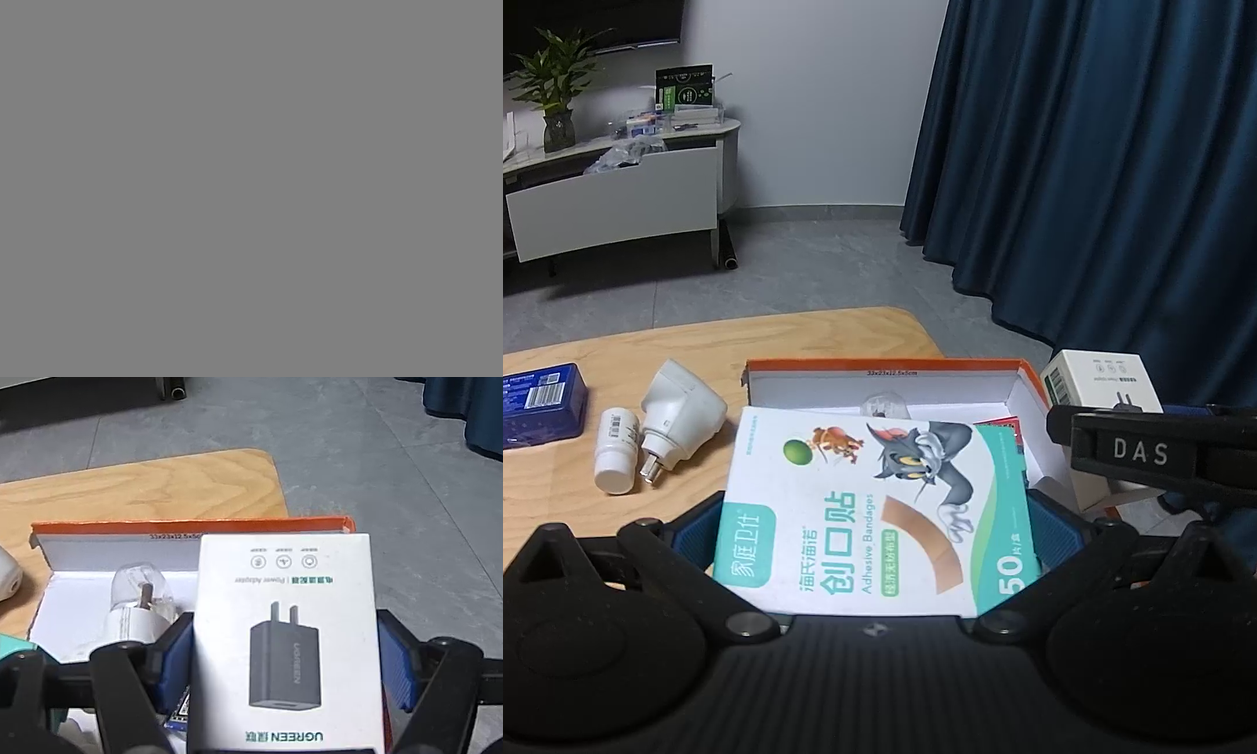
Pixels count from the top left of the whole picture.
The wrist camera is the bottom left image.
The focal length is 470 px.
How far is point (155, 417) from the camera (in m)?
1.218
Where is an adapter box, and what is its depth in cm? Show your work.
Location: (285, 635)
Endpoints: (194, 639), (377, 645)
Size in the image = sqrt((377 - 194)**2 + (645 - 639)**2) = 183 px
True size ~ 5.0 cm
Depth = focal length * true size / size in the image = 470 * 5.0 / 183 = 12.8 cm
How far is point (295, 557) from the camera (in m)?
0.138
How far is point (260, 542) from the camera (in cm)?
14.1
